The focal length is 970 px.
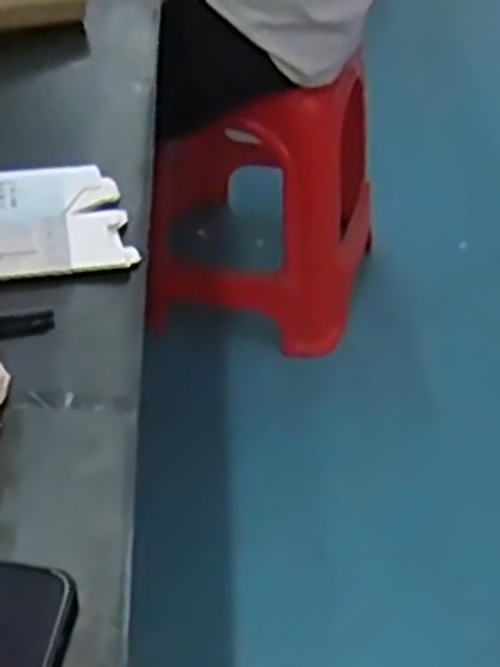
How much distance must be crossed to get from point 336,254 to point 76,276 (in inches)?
40.05

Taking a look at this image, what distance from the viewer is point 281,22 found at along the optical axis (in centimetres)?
129.0

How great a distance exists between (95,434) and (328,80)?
996mm

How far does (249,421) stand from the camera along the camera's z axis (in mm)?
1684

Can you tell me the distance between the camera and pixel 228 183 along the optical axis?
2.057m

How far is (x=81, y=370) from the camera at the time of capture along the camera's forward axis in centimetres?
57.7

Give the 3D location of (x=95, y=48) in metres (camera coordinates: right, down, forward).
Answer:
(-0.136, -0.248, 0.882)

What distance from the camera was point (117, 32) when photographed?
874mm

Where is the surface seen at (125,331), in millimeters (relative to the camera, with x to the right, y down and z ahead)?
(-79, -1, 617)

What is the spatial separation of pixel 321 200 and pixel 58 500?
1.104 metres

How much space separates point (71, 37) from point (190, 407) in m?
0.787

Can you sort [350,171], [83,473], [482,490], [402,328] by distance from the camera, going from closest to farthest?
[83,473], [350,171], [402,328], [482,490]

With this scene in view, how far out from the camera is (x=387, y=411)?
182.4cm

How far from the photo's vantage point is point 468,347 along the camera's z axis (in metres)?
1.946

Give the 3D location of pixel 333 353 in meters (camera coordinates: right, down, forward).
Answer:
(0.148, 0.038, 1.725)

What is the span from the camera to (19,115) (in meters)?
0.874

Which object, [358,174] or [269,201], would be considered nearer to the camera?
[358,174]

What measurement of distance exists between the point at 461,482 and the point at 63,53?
54.95 inches

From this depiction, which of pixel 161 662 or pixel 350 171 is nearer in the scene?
pixel 161 662

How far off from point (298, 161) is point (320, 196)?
0.280 ft

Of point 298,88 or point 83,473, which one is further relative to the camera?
point 298,88

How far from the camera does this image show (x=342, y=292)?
65.70 inches

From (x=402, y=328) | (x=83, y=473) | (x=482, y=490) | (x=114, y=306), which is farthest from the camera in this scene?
(x=482, y=490)
